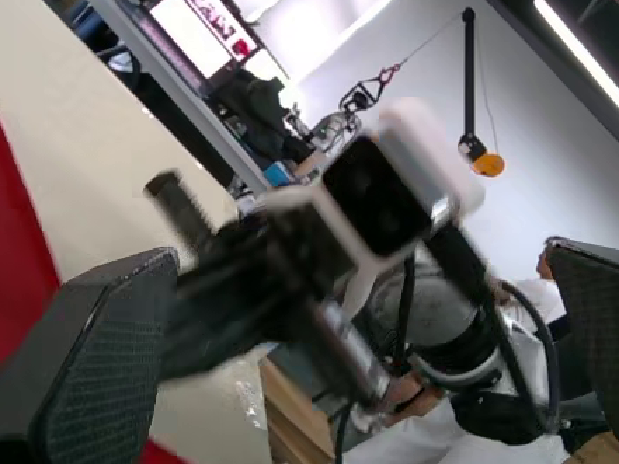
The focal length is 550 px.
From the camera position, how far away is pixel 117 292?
3.04 inches

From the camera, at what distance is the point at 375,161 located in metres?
0.19

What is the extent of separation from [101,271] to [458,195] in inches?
5.24

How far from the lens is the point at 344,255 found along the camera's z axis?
0.678 ft

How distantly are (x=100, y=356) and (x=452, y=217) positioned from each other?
0.15 metres

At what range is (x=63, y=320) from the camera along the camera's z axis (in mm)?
70

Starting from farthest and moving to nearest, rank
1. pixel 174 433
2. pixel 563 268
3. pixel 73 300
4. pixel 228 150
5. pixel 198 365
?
pixel 228 150 → pixel 174 433 → pixel 198 365 → pixel 563 268 → pixel 73 300

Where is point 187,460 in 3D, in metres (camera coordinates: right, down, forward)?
(-0.050, 0.093, 0.227)

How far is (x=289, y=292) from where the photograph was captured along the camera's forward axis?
19.9 cm

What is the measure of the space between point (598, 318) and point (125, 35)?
127.5 cm

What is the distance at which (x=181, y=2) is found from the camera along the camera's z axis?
1.40 metres

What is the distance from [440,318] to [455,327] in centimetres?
1.0

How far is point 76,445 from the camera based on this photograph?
0.208 ft

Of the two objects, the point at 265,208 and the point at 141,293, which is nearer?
the point at 141,293

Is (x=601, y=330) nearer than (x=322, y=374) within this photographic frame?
Yes

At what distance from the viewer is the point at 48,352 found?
6.5cm

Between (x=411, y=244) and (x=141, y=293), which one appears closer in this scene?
(x=141, y=293)

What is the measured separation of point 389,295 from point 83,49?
0.42 m

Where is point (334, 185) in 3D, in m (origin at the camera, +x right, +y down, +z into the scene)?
(0.010, -0.017, 0.206)

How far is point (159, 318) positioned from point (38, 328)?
28 mm

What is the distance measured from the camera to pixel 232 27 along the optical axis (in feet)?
4.73

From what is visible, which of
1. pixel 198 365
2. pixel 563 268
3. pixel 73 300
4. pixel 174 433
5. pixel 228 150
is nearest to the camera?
pixel 73 300

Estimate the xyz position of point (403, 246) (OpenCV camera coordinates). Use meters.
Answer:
(0.034, 0.005, 0.198)
